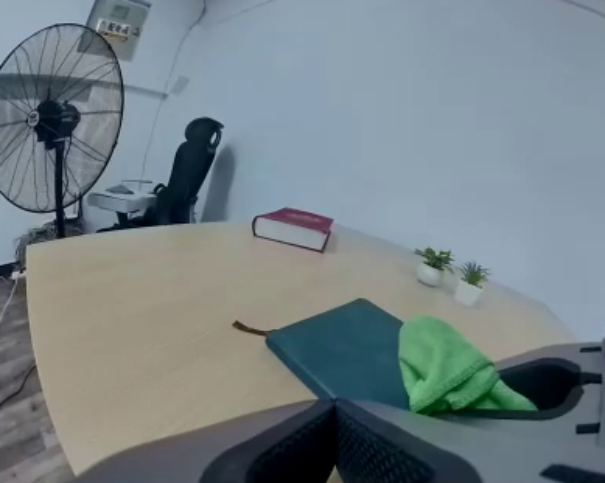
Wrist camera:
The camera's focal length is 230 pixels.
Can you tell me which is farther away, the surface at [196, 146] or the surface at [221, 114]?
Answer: the surface at [221, 114]
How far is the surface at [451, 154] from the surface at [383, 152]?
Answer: ~0.289 metres
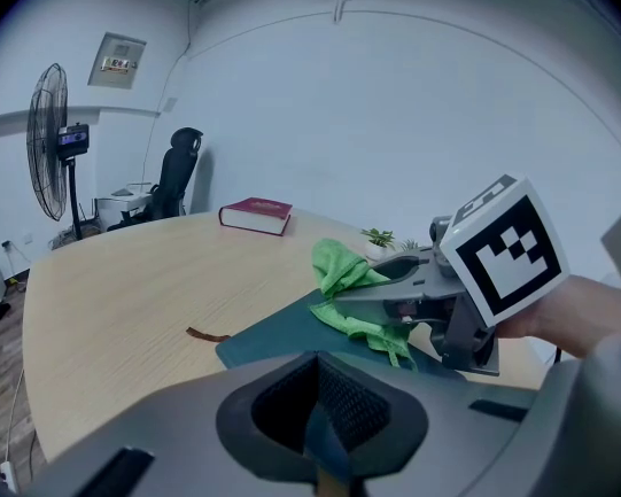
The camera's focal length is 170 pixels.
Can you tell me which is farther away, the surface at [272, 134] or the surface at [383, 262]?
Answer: the surface at [272, 134]
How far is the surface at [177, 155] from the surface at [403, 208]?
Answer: ~1.395 metres
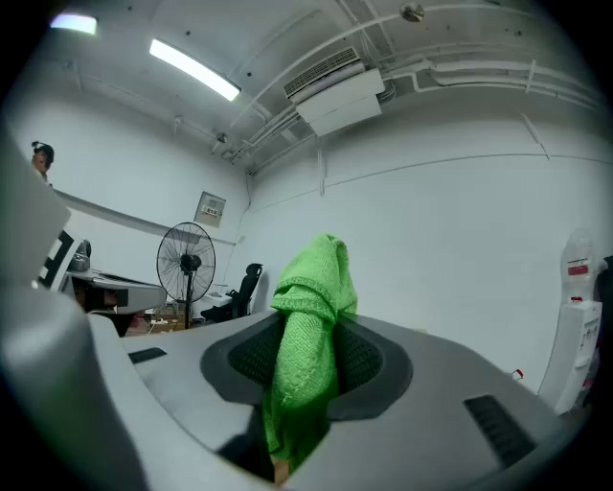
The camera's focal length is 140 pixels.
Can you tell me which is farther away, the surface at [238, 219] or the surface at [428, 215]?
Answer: the surface at [238, 219]
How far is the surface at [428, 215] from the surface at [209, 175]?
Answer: ~3.154 metres
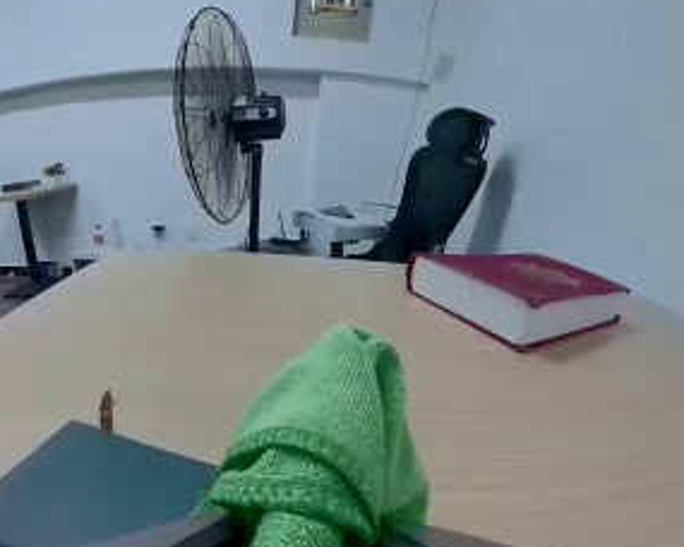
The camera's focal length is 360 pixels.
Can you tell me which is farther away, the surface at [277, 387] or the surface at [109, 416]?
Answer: the surface at [109, 416]
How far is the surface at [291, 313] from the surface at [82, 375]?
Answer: ~0.197 metres
